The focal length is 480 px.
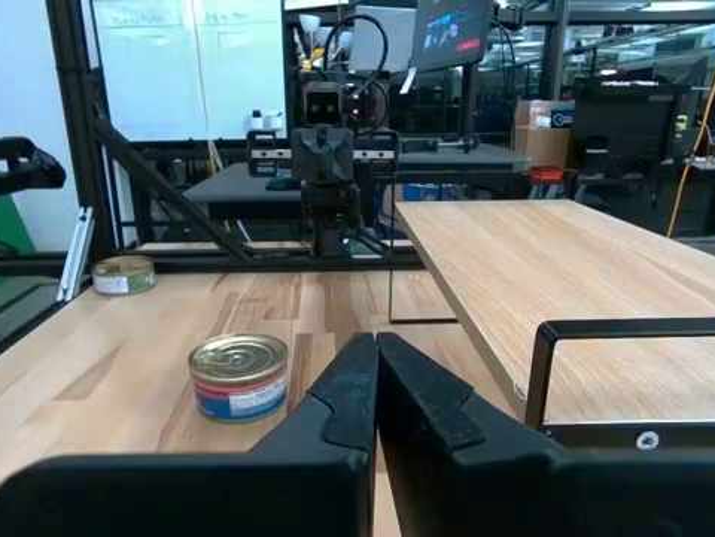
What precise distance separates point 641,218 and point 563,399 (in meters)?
3.17

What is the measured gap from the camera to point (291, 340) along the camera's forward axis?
54.0 centimetres

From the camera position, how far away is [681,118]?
2394mm

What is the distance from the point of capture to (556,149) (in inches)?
95.95

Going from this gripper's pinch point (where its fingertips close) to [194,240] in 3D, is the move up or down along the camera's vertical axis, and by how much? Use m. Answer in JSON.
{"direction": "up", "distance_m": 0.068}

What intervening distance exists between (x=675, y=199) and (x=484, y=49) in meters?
2.16

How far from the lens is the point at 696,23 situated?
3.31 metres

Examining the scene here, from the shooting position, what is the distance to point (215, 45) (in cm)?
286.4

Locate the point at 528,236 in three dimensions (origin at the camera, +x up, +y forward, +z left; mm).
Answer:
(26, 408, -140)

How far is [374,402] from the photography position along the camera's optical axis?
0.07m

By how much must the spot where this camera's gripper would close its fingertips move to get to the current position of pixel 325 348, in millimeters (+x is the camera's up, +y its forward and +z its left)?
(-67, 413, 40)

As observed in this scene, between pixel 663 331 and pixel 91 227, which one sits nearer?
pixel 663 331

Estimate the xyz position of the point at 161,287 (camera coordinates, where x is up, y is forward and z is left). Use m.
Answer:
(-0.027, 0.698, 0.289)

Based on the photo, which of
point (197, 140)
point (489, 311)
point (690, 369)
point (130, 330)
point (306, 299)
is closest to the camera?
point (690, 369)

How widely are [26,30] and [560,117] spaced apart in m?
2.68

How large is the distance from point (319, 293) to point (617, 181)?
86.87 inches

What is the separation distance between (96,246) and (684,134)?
8.851 feet

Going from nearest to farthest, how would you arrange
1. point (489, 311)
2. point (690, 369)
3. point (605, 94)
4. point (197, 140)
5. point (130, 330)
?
point (690, 369), point (489, 311), point (130, 330), point (605, 94), point (197, 140)

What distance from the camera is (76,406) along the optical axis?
16.16 inches

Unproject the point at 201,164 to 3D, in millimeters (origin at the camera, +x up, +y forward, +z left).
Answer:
(692, 3187, 1044)

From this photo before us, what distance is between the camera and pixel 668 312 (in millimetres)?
259

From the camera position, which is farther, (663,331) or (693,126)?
(693,126)

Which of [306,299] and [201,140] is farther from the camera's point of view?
[201,140]

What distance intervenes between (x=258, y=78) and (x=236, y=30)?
0.30m

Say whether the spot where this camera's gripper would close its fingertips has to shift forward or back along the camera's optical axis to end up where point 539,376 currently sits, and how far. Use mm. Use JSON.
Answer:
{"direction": "forward", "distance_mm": 79}

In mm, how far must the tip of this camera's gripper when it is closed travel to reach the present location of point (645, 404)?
125

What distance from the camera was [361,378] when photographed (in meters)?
0.08
